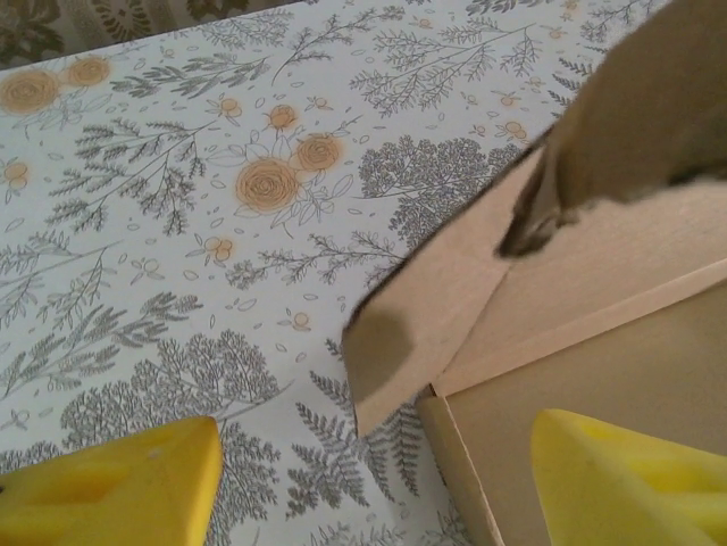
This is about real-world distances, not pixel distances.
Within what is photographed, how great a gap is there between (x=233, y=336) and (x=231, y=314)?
0.013m

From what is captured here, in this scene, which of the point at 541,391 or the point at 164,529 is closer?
the point at 164,529

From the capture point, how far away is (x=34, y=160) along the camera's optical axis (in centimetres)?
28.1

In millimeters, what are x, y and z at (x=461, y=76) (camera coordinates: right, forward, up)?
(71, 333, 149)

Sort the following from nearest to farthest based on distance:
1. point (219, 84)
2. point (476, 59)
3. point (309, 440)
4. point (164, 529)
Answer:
point (164, 529) → point (309, 440) → point (219, 84) → point (476, 59)

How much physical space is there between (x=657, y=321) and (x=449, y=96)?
0.206 meters

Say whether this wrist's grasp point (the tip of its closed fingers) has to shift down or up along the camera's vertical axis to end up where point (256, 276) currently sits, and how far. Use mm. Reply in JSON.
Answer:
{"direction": "up", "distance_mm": 32}

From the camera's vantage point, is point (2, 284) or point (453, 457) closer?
point (453, 457)

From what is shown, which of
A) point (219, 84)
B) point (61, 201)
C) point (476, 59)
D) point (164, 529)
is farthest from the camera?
point (476, 59)

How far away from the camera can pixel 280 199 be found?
0.925 ft

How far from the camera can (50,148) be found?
28.5 centimetres

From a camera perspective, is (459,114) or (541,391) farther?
(459,114)

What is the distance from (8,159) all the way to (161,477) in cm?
30.5

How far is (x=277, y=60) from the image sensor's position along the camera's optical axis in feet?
1.072

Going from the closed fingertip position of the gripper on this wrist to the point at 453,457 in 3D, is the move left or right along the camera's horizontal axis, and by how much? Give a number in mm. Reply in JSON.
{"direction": "right", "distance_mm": 39}

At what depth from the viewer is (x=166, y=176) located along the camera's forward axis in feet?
0.928

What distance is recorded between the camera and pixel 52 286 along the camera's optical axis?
0.822 ft

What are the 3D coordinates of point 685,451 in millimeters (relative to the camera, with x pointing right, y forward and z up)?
(52, 71, -29)

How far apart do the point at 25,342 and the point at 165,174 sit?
0.408ft

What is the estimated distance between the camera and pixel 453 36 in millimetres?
349

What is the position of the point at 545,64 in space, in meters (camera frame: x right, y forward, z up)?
(0.140, 0.345, 0.164)

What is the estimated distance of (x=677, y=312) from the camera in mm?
267

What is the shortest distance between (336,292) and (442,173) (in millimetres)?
111

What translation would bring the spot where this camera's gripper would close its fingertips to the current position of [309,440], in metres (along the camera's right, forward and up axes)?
(-0.032, 0.135, -0.052)

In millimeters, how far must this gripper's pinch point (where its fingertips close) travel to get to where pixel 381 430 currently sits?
148

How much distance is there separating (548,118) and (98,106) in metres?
0.318

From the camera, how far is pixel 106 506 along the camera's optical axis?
0.059 metres
